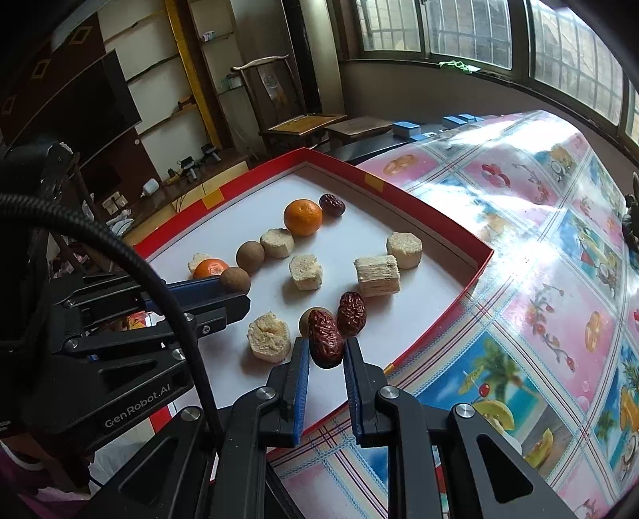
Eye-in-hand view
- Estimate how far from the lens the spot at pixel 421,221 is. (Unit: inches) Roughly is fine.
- 8 inches
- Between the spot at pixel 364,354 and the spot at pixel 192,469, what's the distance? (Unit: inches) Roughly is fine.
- 5 inches
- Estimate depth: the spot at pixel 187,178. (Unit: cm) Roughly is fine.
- 146 centimetres
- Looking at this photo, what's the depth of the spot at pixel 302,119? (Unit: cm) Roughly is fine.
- 139 centimetres
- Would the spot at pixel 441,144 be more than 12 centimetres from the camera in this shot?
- yes
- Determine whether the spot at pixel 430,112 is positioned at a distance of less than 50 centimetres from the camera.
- no
